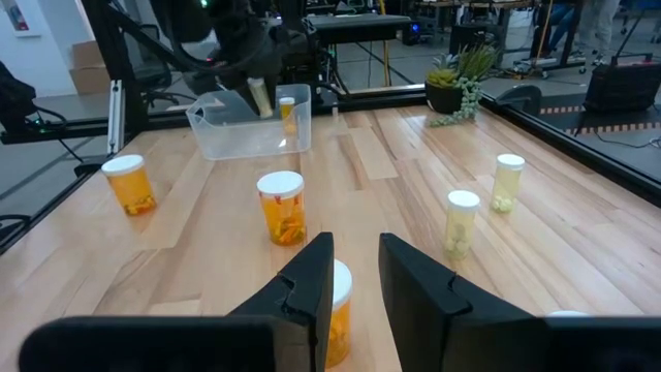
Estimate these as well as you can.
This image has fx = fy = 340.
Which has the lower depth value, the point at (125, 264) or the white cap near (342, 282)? white cap near (342, 282)
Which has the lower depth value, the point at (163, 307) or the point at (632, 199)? point at (163, 307)
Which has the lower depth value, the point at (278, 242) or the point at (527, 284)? point at (527, 284)
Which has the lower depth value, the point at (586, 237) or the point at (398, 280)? point at (398, 280)
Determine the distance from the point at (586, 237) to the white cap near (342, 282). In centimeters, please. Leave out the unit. 27.7
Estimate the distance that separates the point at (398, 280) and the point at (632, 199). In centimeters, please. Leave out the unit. 44.1
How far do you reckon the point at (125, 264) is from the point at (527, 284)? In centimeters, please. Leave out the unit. 38.1
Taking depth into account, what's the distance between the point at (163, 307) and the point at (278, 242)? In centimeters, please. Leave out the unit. 11.8
